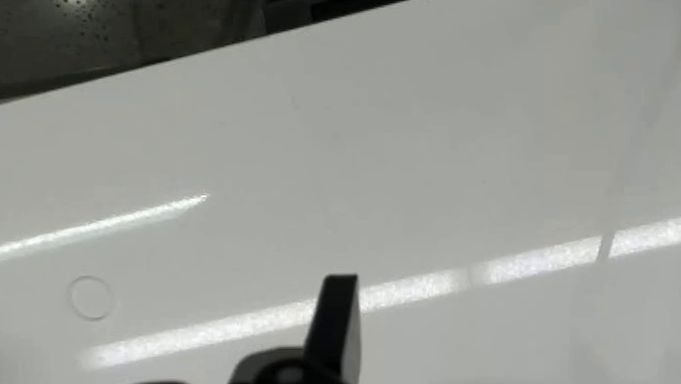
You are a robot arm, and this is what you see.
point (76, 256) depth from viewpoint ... 46.6 centimeters
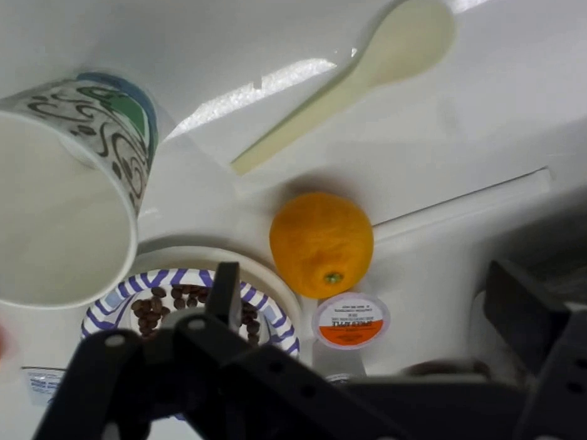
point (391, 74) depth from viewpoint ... 25.3 centimeters
